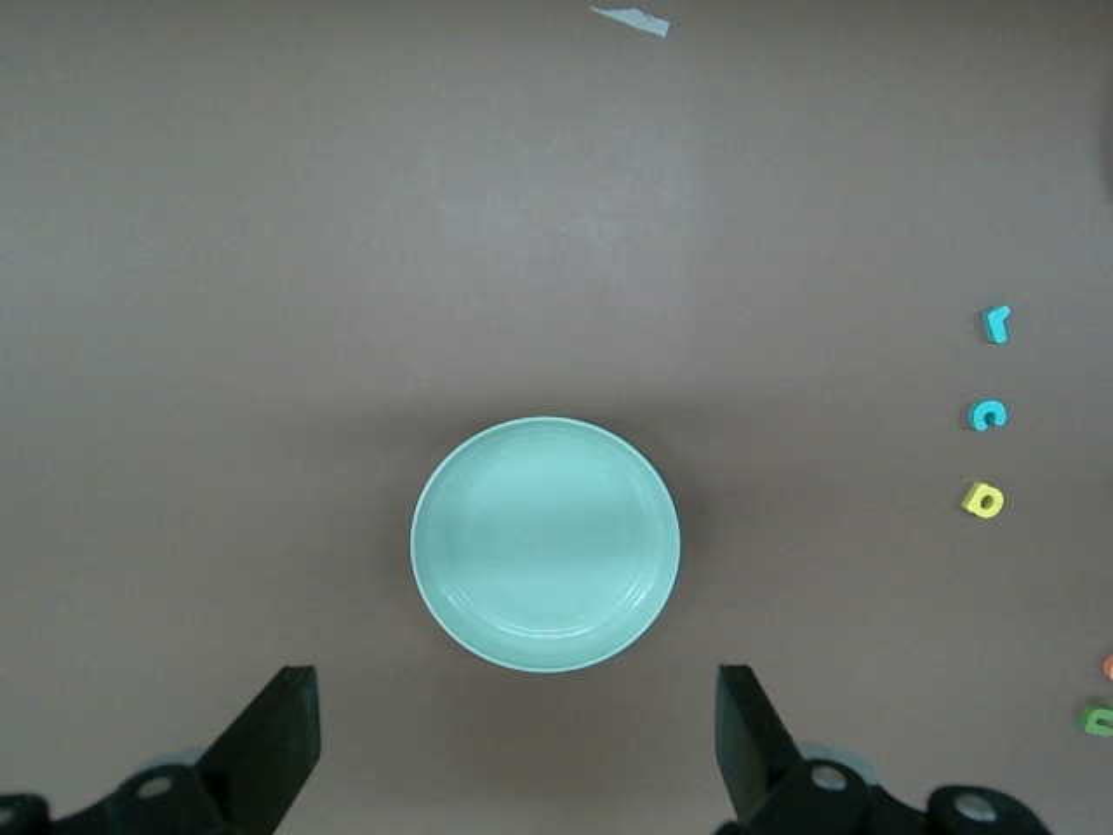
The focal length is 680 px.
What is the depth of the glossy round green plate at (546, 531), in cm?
49.7
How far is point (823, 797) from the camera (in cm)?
9.9
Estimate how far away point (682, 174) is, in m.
0.472
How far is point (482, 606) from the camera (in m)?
0.518
